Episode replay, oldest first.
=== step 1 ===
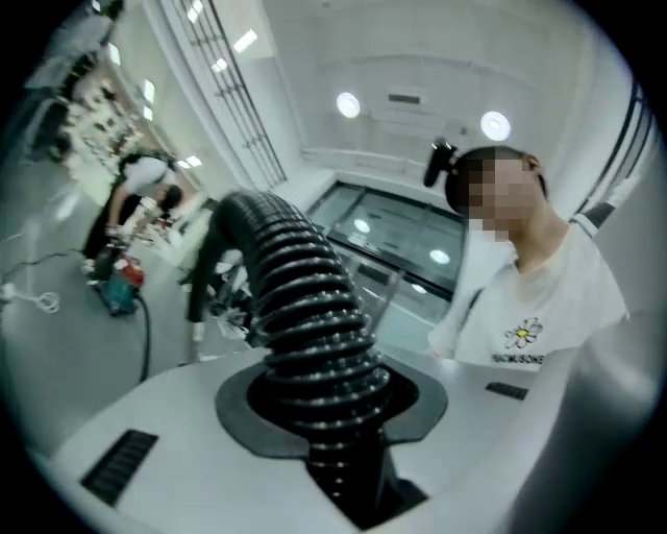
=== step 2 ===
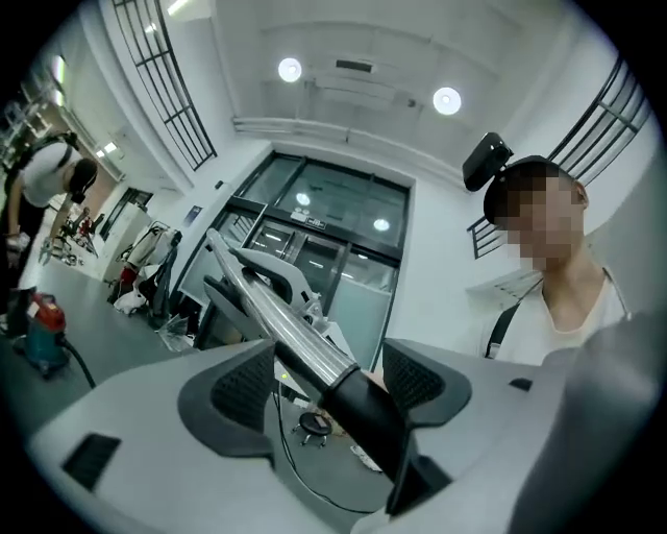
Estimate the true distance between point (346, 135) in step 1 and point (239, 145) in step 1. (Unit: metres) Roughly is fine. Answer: Roughly 2.9 m in a straight line.
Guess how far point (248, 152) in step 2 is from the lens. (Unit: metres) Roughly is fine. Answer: Around 3.1 m.
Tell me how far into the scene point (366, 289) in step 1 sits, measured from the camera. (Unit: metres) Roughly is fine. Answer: About 2.6 m.
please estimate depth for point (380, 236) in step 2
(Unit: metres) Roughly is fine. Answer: Roughly 3.0 m.
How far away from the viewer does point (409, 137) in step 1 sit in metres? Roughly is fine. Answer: It's roughly 2.9 m from the lens.
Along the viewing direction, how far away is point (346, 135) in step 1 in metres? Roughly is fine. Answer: Estimated at 3.7 m.
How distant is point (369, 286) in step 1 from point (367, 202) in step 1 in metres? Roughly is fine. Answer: 2.3 m or so.
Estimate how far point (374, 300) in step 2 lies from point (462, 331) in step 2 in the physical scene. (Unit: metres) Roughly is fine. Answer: 1.6 m or so.
